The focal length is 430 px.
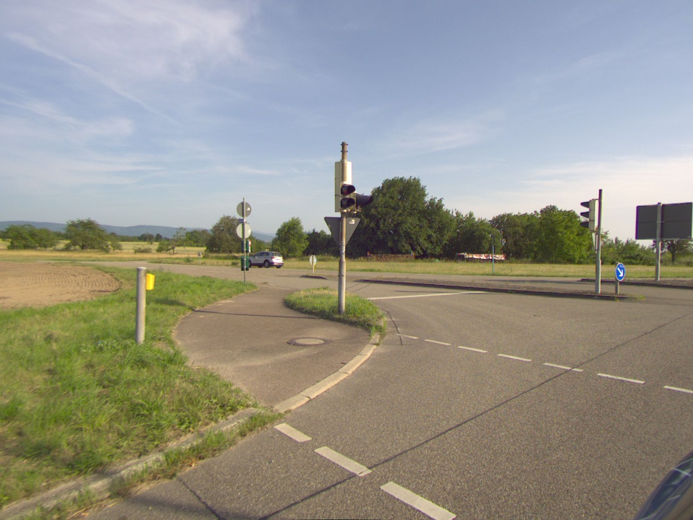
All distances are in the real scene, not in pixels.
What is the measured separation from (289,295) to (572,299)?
363 inches

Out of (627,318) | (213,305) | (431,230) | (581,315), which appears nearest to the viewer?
(627,318)

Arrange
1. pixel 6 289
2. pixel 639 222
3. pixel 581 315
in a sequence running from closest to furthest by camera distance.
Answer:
1. pixel 581 315
2. pixel 6 289
3. pixel 639 222

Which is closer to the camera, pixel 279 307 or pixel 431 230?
pixel 279 307

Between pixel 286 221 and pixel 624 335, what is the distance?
6401 cm

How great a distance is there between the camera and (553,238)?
69.8 metres

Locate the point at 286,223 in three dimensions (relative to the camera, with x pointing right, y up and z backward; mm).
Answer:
(-9382, 5508, -67424)

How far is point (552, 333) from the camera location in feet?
26.9

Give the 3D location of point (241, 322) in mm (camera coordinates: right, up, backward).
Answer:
(-2188, -1245, -8894)

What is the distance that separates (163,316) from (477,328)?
6306mm

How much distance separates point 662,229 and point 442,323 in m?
19.3

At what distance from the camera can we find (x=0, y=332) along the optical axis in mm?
6133

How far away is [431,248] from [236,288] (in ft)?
214

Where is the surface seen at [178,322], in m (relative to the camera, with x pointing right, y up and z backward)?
(-3.45, -1.22, -8.77)

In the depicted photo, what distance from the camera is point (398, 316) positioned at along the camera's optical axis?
10322mm

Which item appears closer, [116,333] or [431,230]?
[116,333]

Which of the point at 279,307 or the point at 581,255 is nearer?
the point at 279,307

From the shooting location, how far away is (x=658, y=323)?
9.44 metres

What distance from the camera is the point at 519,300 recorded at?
13.8 meters

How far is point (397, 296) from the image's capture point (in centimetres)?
1493

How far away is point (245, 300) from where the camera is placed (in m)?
13.0

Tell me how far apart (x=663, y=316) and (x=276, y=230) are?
204 ft

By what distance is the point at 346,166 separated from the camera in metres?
9.53
